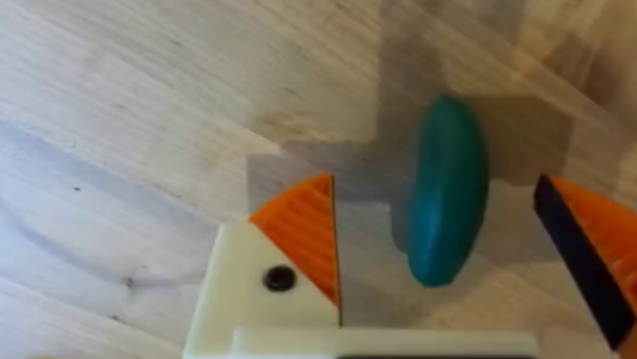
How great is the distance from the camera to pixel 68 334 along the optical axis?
250mm

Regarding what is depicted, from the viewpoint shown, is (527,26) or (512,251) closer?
(527,26)

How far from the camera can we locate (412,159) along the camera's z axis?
8.01 inches

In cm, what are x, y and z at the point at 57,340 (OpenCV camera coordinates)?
(-14.6, 9.0, 25.1)

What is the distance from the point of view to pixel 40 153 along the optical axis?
0.202 meters

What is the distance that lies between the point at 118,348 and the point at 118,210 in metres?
0.093

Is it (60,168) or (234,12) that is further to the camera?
(60,168)

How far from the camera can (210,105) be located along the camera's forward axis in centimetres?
19.2

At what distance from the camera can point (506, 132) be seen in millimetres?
198

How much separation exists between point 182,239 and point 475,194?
0.142 meters

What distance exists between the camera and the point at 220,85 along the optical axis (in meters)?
0.188

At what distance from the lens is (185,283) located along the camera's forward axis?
23.4 cm

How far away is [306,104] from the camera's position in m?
0.192

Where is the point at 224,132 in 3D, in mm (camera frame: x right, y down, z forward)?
(-42, -21, 197)

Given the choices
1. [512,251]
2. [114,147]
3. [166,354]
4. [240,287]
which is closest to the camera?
[240,287]

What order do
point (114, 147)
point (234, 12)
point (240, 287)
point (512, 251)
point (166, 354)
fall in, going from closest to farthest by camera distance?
point (240, 287) < point (234, 12) < point (114, 147) < point (512, 251) < point (166, 354)

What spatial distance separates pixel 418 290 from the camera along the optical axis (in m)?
0.237

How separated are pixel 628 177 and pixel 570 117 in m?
0.048

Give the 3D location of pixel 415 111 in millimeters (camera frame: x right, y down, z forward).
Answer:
(44, -30, 193)

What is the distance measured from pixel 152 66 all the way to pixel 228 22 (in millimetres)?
38

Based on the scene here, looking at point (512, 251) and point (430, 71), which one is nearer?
point (430, 71)

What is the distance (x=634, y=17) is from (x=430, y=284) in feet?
0.473

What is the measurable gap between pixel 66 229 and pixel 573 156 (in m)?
0.248
